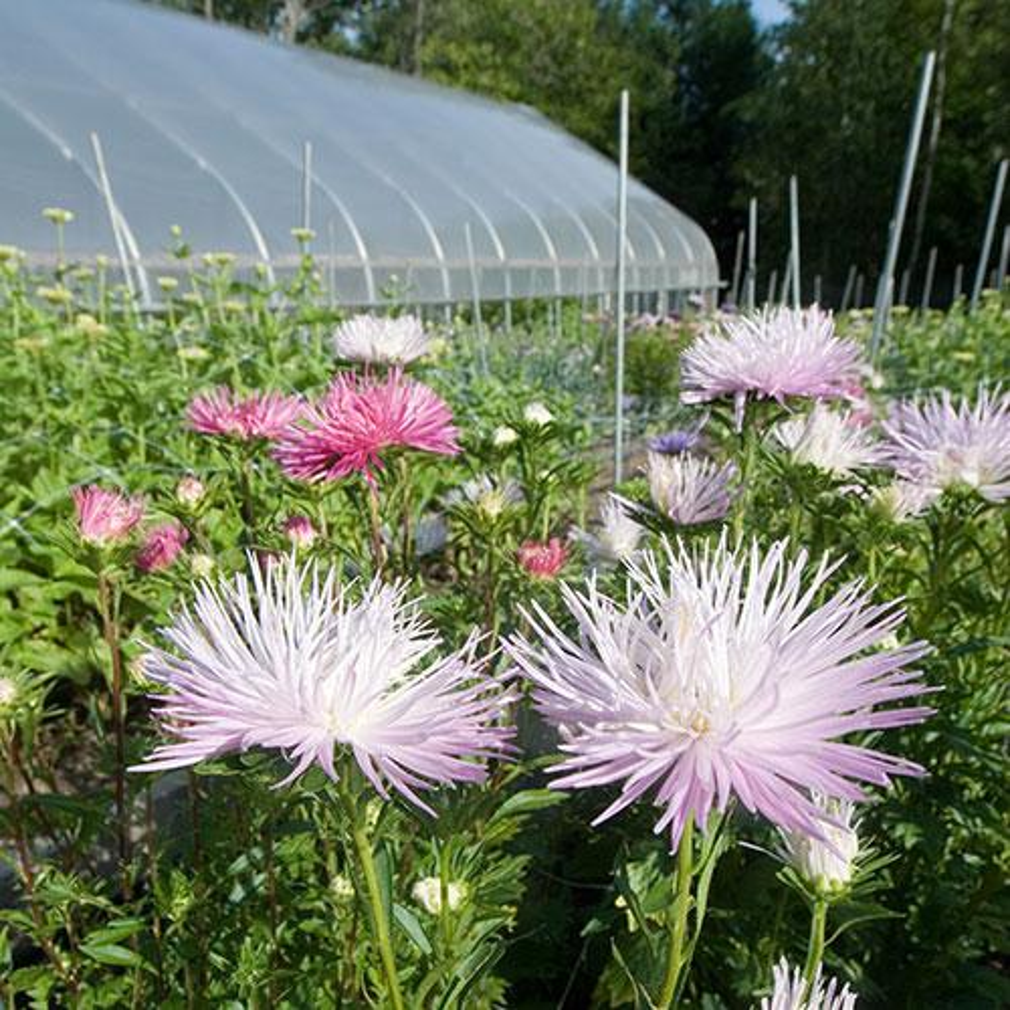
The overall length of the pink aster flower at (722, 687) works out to 5 inches.
